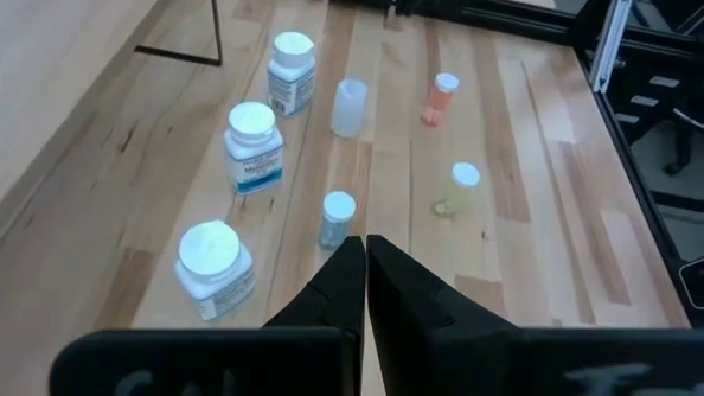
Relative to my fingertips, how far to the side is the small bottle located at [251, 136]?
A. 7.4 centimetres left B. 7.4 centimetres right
A

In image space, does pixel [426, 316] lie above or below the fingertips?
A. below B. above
A

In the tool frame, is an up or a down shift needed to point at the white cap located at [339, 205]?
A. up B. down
B

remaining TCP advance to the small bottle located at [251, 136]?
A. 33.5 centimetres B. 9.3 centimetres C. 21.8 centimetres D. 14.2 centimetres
C

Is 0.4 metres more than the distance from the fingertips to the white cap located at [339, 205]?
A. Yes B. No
A

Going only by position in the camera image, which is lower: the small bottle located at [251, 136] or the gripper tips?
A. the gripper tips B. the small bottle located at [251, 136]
A

